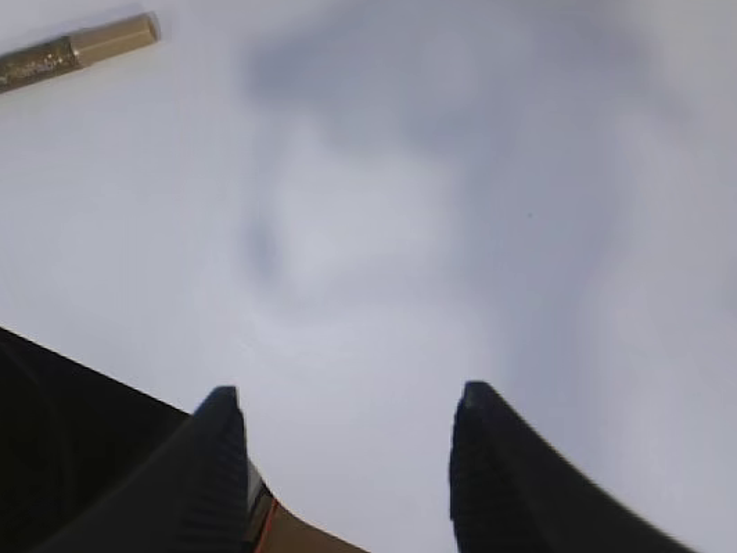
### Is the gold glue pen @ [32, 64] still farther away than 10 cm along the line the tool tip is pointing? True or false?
true

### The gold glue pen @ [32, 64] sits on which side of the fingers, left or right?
left

